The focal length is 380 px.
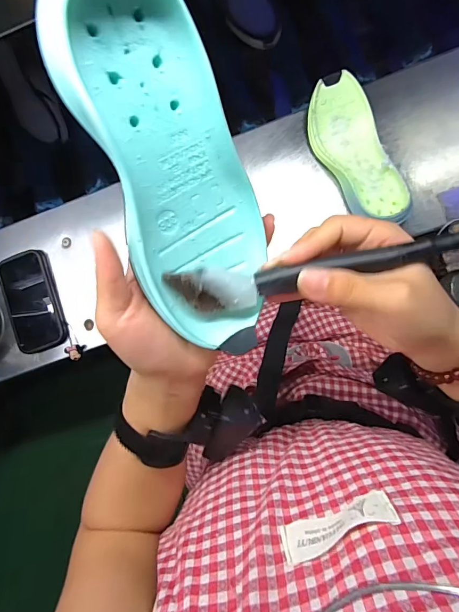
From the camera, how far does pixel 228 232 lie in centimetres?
23.6

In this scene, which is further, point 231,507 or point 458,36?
point 458,36

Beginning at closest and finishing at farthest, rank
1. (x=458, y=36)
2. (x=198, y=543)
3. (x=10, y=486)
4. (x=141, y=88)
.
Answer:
(x=141, y=88) < (x=198, y=543) < (x=458, y=36) < (x=10, y=486)

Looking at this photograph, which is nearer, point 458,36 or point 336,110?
point 336,110

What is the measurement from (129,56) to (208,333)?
0.158m

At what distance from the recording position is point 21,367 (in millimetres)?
613

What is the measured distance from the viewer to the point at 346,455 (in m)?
0.290

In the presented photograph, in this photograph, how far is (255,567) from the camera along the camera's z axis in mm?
216

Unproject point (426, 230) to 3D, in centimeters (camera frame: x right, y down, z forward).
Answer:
(28.5, -11.2, 54.7)

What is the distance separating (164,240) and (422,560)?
209 mm

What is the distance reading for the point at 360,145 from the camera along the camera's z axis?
0.522m

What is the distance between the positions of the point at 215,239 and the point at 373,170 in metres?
0.386

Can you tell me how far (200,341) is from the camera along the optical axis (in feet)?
0.780

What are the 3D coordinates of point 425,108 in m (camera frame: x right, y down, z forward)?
(0.288, -0.293, 0.541)

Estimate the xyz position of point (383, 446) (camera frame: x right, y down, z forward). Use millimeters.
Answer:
(112, 101, 290)

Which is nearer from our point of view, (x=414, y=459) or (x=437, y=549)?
(x=437, y=549)

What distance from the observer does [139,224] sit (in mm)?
198

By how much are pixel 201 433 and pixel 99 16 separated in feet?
0.866

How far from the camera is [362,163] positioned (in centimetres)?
52.5

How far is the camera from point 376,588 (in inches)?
7.55

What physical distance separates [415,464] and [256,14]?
627 mm

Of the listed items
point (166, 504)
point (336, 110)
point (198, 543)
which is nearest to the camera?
point (198, 543)

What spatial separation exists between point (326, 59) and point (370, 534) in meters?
0.691
